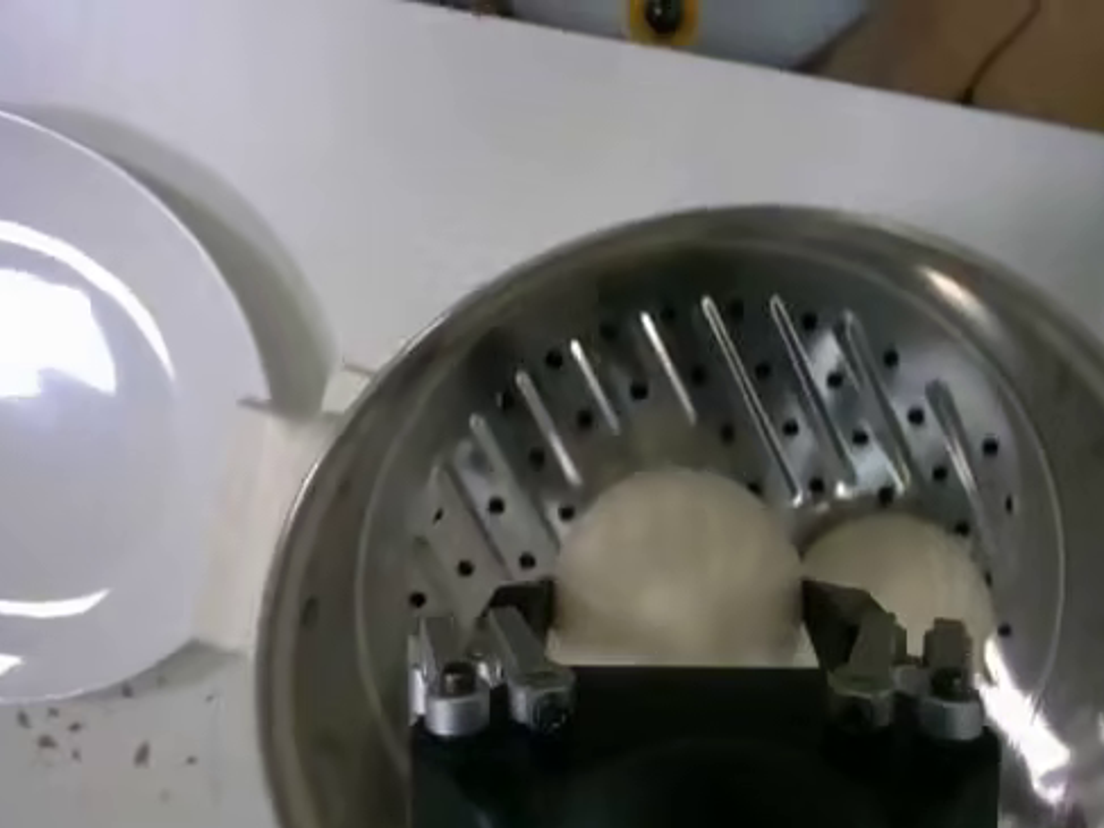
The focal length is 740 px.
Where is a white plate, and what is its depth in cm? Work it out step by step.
Pixel: (82, 348)
Edge pixels: (88, 150), (88, 688)
Apparent size = 688 - 150 = 538 px
Real size ≈ 29.9 cm
Depth = focal length · real size / apparent size = 740 · 29.9 / 538 = 41.1 cm
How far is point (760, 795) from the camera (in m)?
0.126
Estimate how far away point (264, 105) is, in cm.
38.9
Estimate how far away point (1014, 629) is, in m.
0.304
